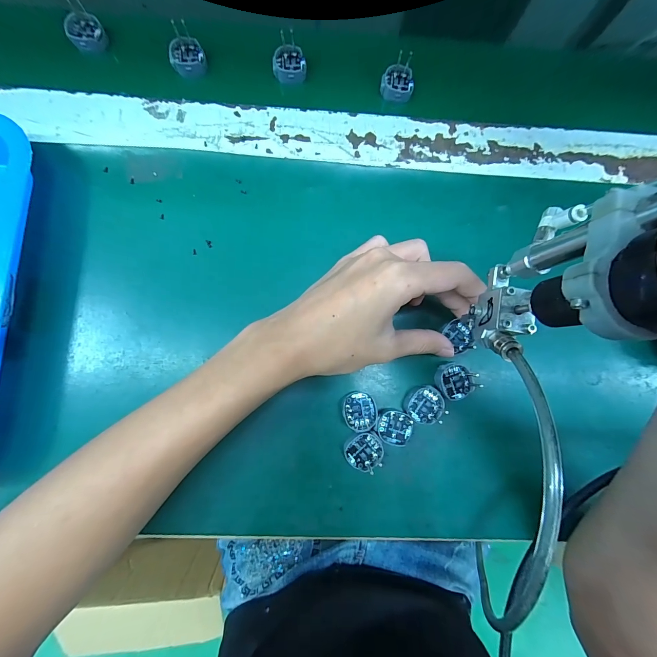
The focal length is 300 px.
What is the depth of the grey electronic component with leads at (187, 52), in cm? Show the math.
Opposite edges: (171, 19), (202, 76)
True span: about 5.5 cm
Span in pixels = sqrt((202 - 171)^2 + (76 - 19)^2) = 65 px
Depth = focal length * true span / span in pixels = 300 * 5.5 / 65 = 25.4 cm
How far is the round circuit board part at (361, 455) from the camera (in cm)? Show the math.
Opposite edges: (370, 432), (370, 474)
True span: about 3.1 cm
Span in pixels = 474 - 432 = 42 px
Depth = focal length * true span / span in pixels = 300 * 3.1 / 42 = 22.1 cm
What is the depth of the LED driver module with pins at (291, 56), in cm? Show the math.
Opposite edges: (290, 28), (295, 84)
True span: about 4.9 cm
Span in pixels = sqrt((295 - 290)^2 + (84 - 28)^2) = 56 px
Depth = focal length * true span / span in pixels = 300 * 4.9 / 56 = 26.2 cm
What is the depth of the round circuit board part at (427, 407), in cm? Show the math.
Opposite edges: (403, 405), (445, 405)
True span: about 3.2 cm
Span in pixels = 445 - 403 = 42 px
Depth = focal length * true span / span in pixels = 300 * 3.2 / 42 = 22.9 cm
